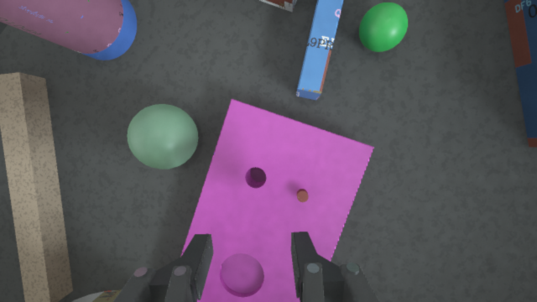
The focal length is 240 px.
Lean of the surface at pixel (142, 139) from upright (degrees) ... 82°
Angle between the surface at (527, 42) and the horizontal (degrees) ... 90°
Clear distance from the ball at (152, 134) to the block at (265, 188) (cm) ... 1.4 centimeters
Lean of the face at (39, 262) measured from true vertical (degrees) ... 90°
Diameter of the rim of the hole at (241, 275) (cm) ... 3.0 centimeters
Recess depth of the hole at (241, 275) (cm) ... 0.4 centimeters
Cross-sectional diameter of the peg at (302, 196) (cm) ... 0.7 centimeters
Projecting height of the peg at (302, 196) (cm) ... 0.7 centimeters
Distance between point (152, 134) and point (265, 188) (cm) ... 7.5 centimeters
